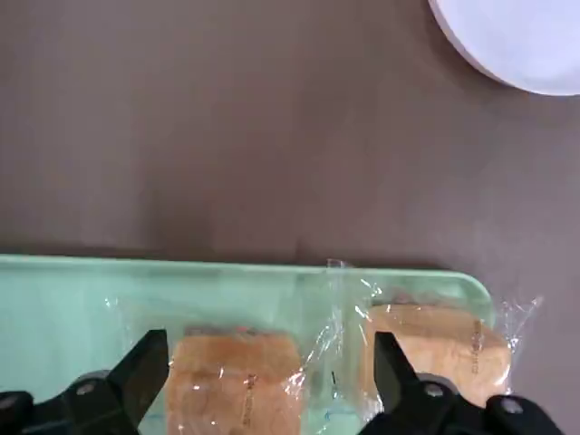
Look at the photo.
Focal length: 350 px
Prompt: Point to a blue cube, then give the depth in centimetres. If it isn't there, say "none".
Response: none

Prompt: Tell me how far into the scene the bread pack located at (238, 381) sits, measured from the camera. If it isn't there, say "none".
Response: 17.6 cm.

